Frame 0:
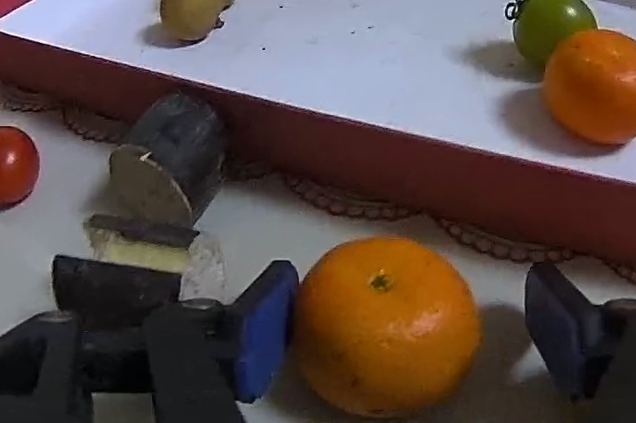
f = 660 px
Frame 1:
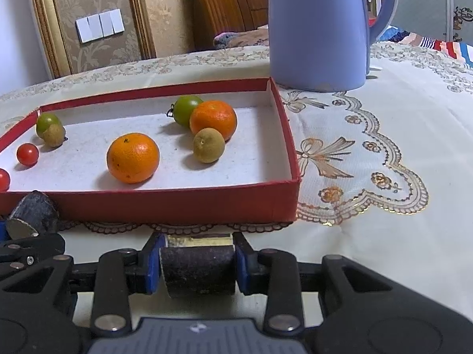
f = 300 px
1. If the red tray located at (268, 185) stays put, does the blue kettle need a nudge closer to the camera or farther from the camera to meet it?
closer
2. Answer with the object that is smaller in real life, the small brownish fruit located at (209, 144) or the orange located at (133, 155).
the small brownish fruit
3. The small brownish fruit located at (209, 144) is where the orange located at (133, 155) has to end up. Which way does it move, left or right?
right
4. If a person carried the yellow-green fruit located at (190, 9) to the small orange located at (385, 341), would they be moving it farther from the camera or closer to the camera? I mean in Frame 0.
closer
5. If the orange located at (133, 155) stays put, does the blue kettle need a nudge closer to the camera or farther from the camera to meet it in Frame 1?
closer
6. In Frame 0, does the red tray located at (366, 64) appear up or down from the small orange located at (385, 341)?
up
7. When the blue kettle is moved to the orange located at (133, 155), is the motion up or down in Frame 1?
down
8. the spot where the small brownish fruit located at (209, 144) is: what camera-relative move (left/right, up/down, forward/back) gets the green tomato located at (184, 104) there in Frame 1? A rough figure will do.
right by 0.02 m / down by 0.04 m / back by 0.06 m
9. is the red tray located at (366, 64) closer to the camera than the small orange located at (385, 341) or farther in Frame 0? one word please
farther
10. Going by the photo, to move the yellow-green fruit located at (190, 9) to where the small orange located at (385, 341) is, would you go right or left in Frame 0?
right
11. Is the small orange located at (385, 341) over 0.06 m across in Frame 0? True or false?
false
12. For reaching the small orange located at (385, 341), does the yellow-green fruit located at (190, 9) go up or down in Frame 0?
down
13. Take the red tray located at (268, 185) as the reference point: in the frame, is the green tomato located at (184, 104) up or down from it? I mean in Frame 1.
up
